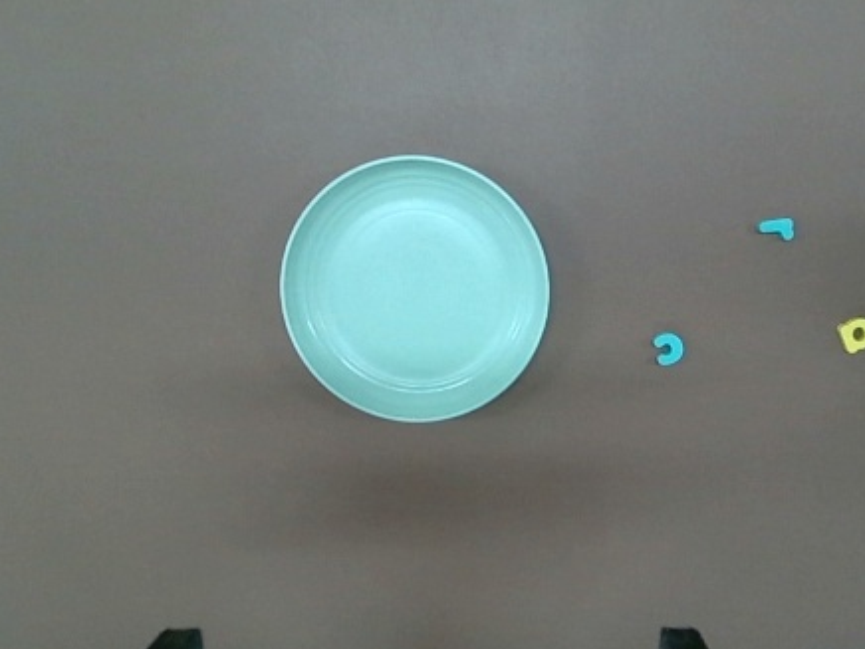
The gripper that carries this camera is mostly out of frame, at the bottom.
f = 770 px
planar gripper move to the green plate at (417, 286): left: 40 millimetres, up: 76 millimetres
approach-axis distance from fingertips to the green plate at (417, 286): 429 millimetres
